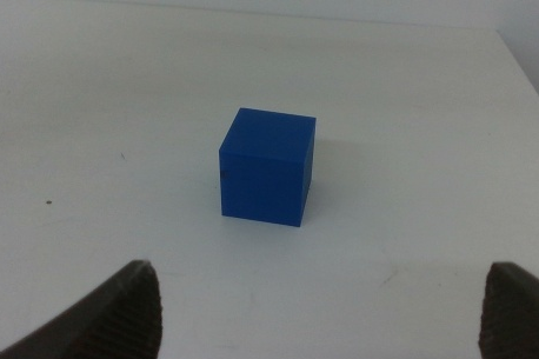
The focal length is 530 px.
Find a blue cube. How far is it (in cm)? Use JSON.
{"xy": [264, 165], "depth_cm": 30.0}
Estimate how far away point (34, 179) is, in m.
0.35
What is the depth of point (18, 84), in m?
0.46
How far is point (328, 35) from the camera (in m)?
0.58
